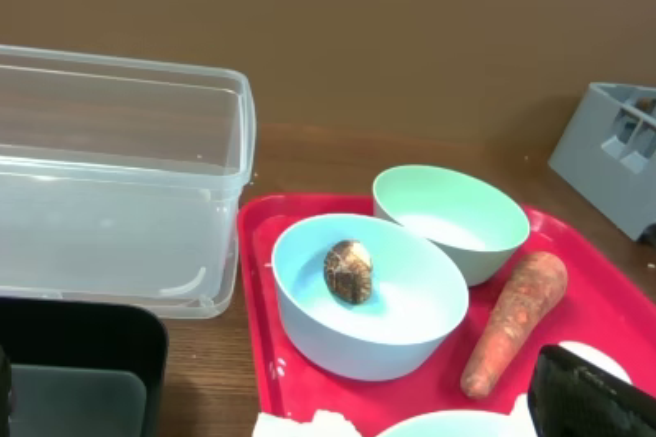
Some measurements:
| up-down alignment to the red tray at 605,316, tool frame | 19 cm down |
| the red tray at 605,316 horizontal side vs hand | right |
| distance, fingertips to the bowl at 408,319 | 27 cm |
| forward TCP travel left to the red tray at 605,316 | 24 cm |
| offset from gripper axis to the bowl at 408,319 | 9 cm right, 16 cm down |
